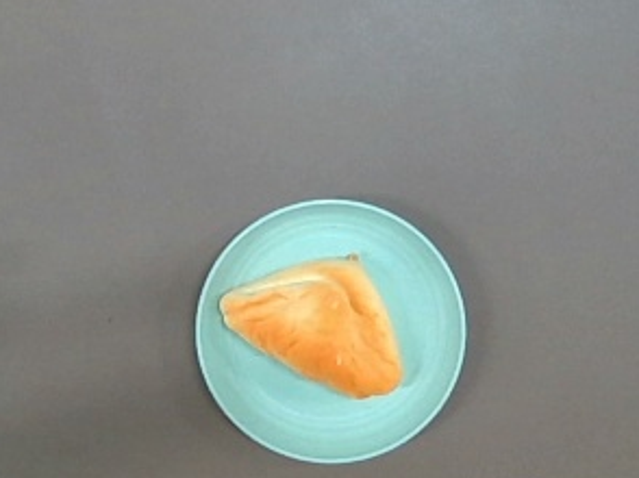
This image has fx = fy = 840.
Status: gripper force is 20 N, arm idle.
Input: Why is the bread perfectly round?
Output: The bread isn't round; it is roughly triangular.
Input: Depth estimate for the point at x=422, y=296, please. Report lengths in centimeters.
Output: 63.0 cm
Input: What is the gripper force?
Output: 20 N
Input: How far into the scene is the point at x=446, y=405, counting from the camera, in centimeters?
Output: 65.2 cm
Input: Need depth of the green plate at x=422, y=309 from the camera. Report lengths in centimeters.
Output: 63.1 cm
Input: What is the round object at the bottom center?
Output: A plate
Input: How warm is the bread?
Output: Can't tell from a photo
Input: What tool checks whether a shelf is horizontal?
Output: A spirit level
